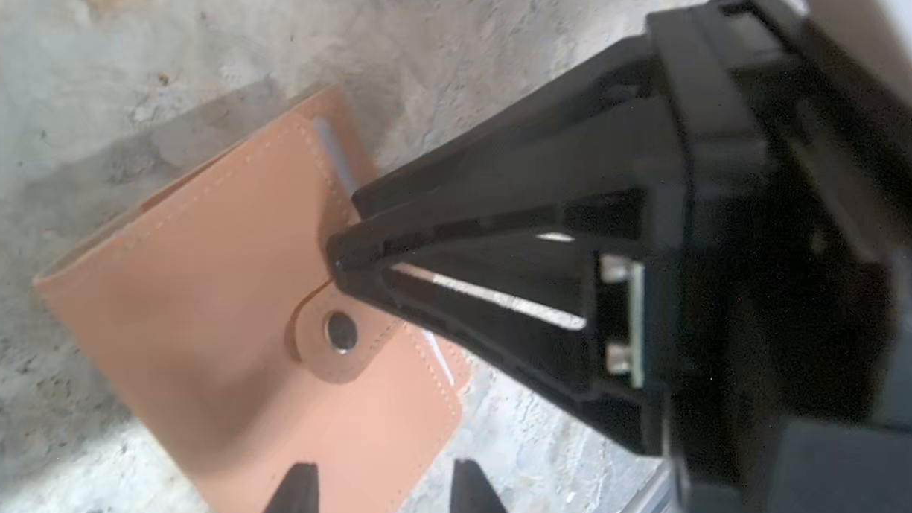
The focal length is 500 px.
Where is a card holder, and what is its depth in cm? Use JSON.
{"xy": [227, 314], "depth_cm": 11.5}
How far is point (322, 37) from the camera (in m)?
0.140
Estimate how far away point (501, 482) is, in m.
0.194
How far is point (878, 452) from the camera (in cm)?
5.9
